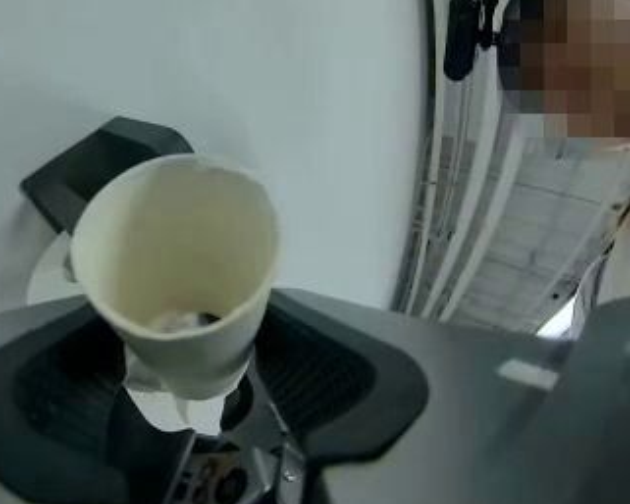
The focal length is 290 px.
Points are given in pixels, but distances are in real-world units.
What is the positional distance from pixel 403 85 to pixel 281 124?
2.921ft

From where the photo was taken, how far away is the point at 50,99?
128mm

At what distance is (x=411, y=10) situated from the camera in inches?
39.81

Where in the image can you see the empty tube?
(177, 259)

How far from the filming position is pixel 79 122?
15.5 cm

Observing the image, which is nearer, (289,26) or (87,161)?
(87,161)

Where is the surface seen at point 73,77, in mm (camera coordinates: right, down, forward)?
(-166, -118, 136)

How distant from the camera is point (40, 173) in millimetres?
143

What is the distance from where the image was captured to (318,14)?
0.403 meters

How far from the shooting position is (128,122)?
0.172m

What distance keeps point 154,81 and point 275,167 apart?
246 mm

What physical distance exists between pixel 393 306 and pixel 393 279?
0.920m

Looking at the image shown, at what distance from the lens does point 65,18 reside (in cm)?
10.9

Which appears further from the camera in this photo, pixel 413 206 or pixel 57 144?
pixel 413 206

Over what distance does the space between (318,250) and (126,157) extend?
1.869 feet

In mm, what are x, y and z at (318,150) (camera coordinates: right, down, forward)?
(14, -185, 545)

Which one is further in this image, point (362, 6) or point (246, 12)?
point (362, 6)

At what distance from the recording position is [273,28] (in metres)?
0.316
